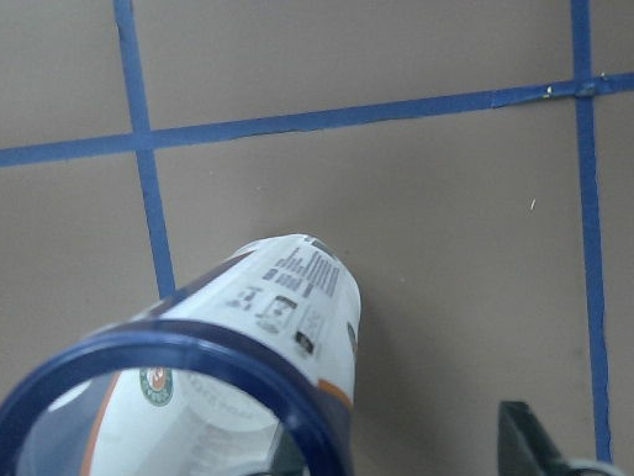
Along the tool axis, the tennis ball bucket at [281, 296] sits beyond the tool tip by 1.3 cm.
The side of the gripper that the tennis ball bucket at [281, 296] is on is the left.
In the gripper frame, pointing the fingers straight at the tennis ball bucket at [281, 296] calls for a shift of 3.6 cm to the left and 3.6 cm up.
